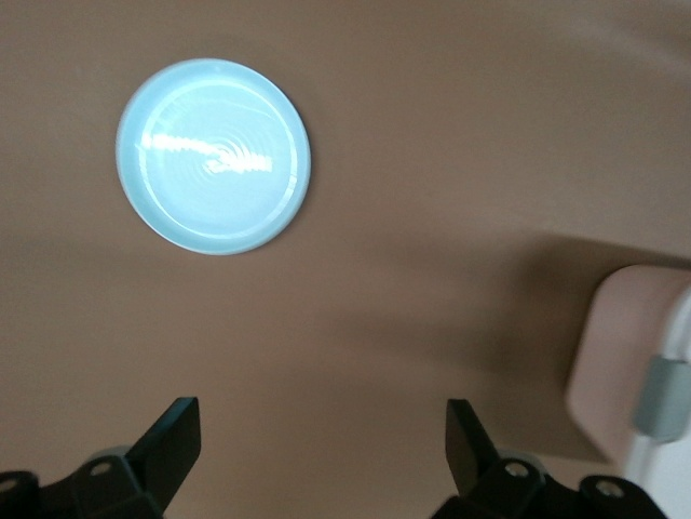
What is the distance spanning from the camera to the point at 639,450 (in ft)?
1.085

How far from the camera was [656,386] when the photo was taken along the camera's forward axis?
32.0 centimetres

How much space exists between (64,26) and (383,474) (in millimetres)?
577

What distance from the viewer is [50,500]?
3.96 inches

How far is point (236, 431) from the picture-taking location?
0.472m

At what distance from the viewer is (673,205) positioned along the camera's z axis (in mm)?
455

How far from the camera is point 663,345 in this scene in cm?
32.4

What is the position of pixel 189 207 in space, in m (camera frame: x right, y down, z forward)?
(-0.163, -0.058, 0.426)

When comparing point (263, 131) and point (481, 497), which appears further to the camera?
point (263, 131)

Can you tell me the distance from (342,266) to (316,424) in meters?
0.184

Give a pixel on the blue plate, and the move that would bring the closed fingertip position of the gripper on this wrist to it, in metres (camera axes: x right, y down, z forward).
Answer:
(213, 156), offset (-0.126, -0.171, 0.256)

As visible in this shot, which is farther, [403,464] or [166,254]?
[403,464]

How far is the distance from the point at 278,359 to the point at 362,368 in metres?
0.094

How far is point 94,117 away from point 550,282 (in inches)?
19.99

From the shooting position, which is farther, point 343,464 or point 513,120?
point 343,464

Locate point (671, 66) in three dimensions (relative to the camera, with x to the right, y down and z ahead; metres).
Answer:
(0.335, -0.205, 0.433)

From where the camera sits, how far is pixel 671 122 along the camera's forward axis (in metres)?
0.441

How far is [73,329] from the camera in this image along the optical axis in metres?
0.445
